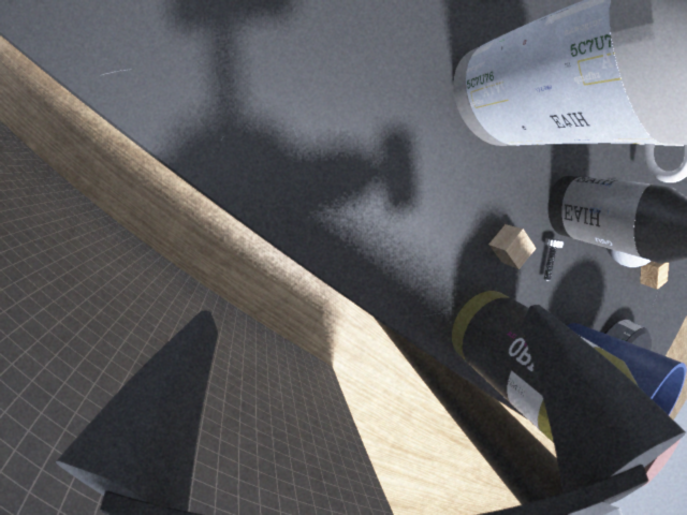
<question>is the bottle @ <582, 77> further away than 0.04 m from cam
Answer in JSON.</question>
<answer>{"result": true}</answer>
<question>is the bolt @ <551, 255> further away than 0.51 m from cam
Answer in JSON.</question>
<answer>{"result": false}</answer>
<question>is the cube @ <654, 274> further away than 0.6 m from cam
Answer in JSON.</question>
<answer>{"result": false}</answer>
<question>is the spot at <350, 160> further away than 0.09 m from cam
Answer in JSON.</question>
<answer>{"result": true}</answer>
